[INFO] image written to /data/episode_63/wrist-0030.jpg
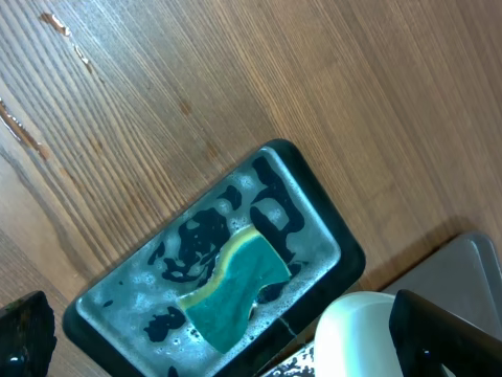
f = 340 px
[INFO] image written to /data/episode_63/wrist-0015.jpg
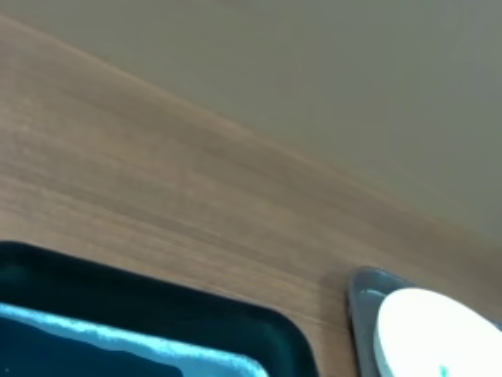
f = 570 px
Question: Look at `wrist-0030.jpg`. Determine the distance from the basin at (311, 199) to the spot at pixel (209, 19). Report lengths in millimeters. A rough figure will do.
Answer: 215 mm

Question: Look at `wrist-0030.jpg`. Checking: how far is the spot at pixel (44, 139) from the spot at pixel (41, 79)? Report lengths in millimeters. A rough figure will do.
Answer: 51 mm

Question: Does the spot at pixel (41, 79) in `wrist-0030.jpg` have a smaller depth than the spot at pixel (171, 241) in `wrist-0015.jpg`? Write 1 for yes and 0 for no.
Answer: 1

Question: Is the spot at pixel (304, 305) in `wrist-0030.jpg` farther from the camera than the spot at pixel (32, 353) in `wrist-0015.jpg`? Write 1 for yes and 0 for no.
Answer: 1

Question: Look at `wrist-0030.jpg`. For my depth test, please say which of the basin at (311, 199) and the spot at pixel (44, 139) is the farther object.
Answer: the basin at (311, 199)

